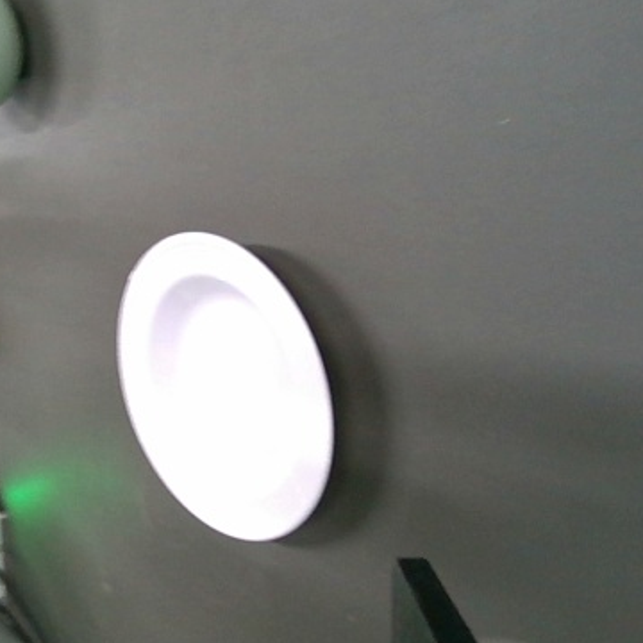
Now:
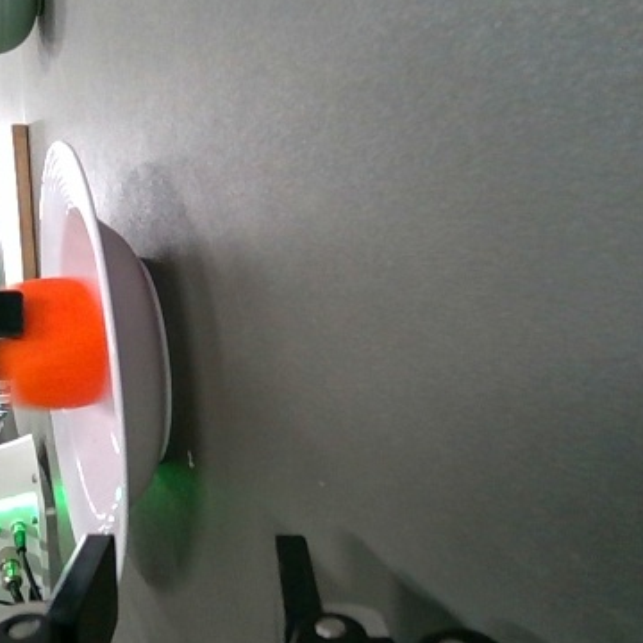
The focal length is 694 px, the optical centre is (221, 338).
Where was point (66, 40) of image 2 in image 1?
[92, 122]
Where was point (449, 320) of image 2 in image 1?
[585, 361]
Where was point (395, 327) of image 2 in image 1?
[548, 363]
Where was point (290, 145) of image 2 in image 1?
[460, 270]
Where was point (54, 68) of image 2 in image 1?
[55, 136]
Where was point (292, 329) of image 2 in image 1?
[458, 362]
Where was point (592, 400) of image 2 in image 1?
out of view
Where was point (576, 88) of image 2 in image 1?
out of view
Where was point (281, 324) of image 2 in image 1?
[447, 359]
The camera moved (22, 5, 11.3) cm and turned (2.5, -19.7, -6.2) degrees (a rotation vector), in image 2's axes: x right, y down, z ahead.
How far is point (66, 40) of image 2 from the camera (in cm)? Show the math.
Match in image 1: (92, 122)
Lens distortion: small
With the camera's turn undone = (92, 122) rotated by (-2.5, 19.7, 6.2) degrees = (355, 155)
Shift in x = 355 - 66 = 289 px
Pixels from centre = 355 - 221 = 134 px
Depth = (focal length * move right - pixels from centre * move ahead) / shift = (694 * 22 - 134 * 11.3) / 289 = (15268 - 1514.2) / 289 = 13753.8 / 289 = 47.6 cm
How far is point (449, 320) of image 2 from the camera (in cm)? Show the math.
Match in image 1: (585, 361)
Lens distortion: small
With the camera's turn undone = (585, 361) rotated by (-2.5, 19.7, 6.2) degrees = (969, 471)
Shift in x = 969 - 449 = 520 px
Pixels from centre = 969 - 221 = 748 px
Depth = (focal length * move right - pixels from centre * move ahead) / shift = (694 * 22 - 748 * 11.3) / 520 = (15268 - 8452.4) / 520 = 6815.6 / 520 = 13.1 cm
